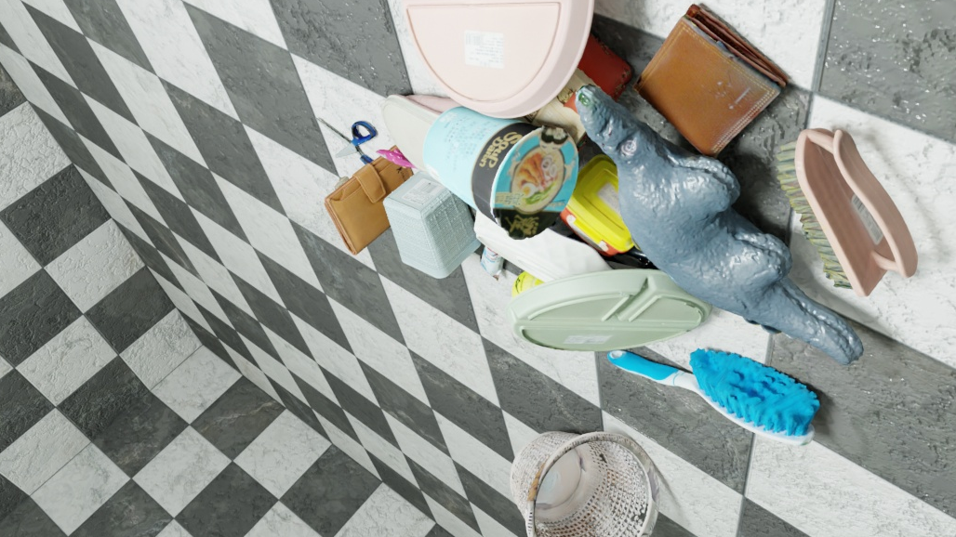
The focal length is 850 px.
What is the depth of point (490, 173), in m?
0.75
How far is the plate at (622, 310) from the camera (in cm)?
92.6
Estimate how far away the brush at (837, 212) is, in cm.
68.2
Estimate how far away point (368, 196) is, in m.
1.16
